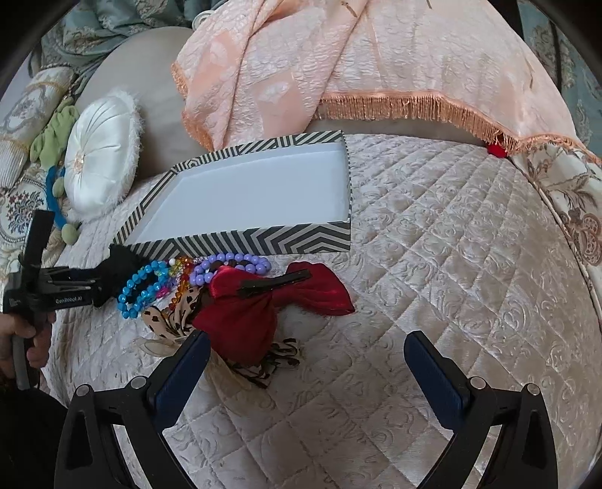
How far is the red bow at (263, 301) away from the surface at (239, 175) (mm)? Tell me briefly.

The Euclidean distance from the red bow at (263, 301) to the surface at (239, 175) measures 270 mm.

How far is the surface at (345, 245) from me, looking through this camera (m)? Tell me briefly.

From the lens, the surface at (345, 245) is about 0.199 m away.

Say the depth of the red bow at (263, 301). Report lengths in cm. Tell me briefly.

From where the picture was taken, the red bow at (263, 301) is about 14.9 cm away.

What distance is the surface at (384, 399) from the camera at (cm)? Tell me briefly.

The surface at (384, 399) sits 12.2 cm from the camera.

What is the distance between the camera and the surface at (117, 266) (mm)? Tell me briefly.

The depth of the surface at (117, 266) is 216 mm.

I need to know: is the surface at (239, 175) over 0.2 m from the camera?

yes

